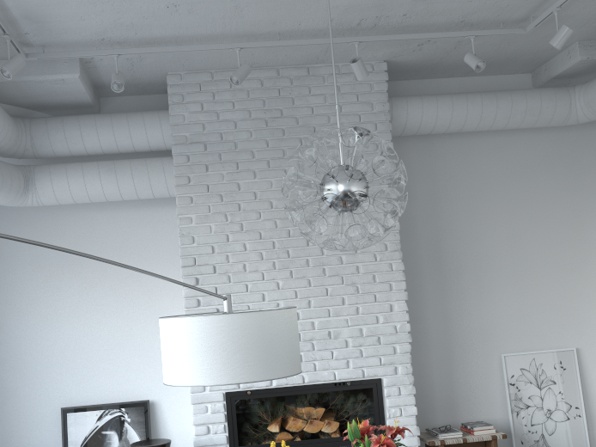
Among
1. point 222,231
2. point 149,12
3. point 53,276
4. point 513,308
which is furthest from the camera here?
point 513,308

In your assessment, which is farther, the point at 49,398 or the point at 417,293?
the point at 417,293

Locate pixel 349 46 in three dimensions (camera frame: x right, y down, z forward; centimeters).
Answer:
(37, -125, 548)

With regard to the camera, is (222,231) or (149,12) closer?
(149,12)

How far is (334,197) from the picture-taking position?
312 cm

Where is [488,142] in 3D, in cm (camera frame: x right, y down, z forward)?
(160, -68, 654)

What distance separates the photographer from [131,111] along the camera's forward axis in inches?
243

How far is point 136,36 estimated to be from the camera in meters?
4.86

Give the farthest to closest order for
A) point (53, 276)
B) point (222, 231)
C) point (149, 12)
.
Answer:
point (53, 276), point (222, 231), point (149, 12)

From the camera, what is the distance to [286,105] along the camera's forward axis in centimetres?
574

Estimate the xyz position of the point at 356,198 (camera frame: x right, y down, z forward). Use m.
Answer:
(0.24, -0.10, 3.16)

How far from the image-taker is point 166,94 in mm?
6231

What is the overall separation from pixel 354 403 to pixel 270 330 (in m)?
3.58

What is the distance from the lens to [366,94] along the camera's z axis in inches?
229

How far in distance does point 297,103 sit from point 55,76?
176 centimetres

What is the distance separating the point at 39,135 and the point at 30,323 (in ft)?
4.88

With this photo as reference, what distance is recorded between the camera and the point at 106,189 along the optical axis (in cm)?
564

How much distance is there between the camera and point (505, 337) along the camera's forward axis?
6384 millimetres

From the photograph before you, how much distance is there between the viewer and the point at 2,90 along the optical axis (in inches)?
207

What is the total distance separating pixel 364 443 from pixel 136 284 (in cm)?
324

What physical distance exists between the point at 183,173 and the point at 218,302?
98 cm

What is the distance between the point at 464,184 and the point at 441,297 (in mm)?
971
